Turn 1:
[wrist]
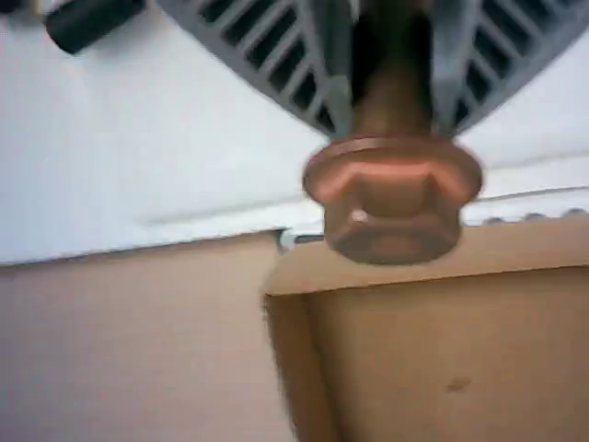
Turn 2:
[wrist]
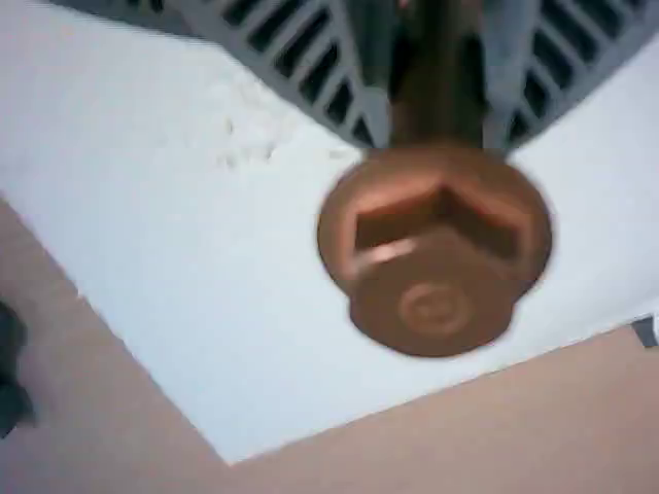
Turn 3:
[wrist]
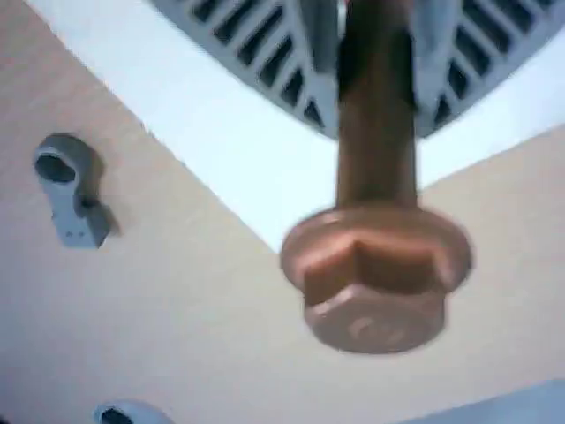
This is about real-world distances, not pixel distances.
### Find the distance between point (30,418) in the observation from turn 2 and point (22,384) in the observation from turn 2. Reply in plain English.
1.9 cm

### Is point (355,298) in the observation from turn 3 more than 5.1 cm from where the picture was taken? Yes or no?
yes

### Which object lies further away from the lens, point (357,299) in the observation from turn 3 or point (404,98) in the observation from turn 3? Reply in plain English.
Looks like point (404,98) in the observation from turn 3.

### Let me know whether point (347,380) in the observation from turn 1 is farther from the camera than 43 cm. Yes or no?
no

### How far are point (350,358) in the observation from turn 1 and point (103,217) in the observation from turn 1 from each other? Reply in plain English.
About 20.3 cm apart.

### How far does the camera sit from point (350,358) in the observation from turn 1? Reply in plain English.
Close to 30.2 cm.

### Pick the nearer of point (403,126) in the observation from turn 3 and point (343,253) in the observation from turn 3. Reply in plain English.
Point (343,253) in the observation from turn 3 sits closer.

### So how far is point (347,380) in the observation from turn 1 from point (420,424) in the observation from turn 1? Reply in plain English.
6.0 cm

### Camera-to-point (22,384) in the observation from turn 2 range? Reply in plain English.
Its depth is about 25.1 cm.

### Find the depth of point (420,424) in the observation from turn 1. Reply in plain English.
Its depth is about 30.0 cm.

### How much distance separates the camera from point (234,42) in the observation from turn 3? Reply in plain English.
It's roughly 11.4 cm from the lens.

